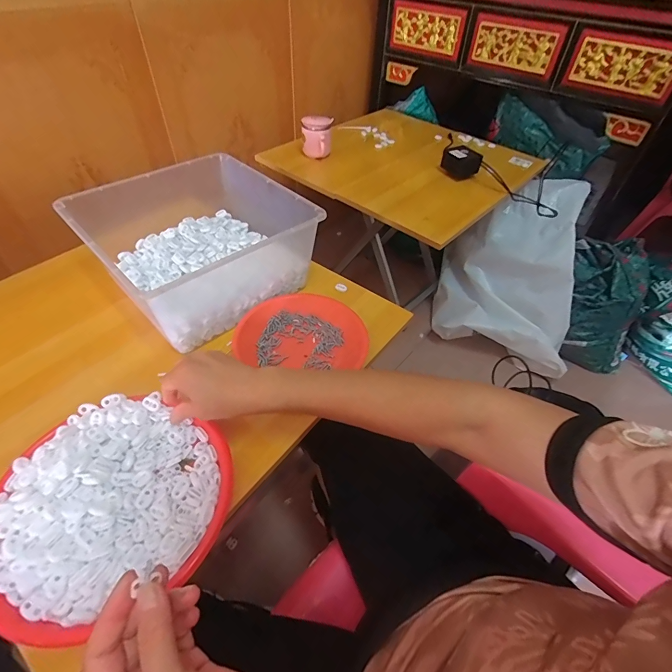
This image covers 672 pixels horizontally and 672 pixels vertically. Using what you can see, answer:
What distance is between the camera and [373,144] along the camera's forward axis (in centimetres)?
108.2

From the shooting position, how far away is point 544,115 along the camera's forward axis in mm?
1067

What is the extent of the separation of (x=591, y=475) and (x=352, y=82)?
1.364 meters

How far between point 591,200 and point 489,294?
0.789 metres

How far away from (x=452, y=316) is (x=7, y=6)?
3.919ft

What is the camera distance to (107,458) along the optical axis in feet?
1.345

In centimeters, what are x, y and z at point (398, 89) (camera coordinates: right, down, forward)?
(20.6, -81.5, 122.9)

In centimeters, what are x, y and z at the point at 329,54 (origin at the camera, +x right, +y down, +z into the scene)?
(-1.9, -87.3, 115.2)

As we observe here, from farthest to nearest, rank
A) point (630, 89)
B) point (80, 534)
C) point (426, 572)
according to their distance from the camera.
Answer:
1. point (630, 89)
2. point (426, 572)
3. point (80, 534)

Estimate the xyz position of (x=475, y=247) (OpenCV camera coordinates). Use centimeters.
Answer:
(43.5, -27.7, 116.2)

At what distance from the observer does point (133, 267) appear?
2.037 feet

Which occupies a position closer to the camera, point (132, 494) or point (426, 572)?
point (132, 494)

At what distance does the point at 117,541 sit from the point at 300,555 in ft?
1.873

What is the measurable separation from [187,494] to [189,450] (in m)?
0.057

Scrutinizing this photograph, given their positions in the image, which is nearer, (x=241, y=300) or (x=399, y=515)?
(x=399, y=515)

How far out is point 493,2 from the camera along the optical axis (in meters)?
0.962

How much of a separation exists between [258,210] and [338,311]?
10.28 inches

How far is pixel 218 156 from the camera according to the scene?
677 mm

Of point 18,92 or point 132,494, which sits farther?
point 18,92

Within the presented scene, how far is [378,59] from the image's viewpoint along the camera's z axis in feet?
3.964

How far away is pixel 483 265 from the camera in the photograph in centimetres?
112.8

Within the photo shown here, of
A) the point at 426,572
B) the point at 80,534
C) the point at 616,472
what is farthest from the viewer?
the point at 426,572

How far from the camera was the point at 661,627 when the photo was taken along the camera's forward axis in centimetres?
20.7
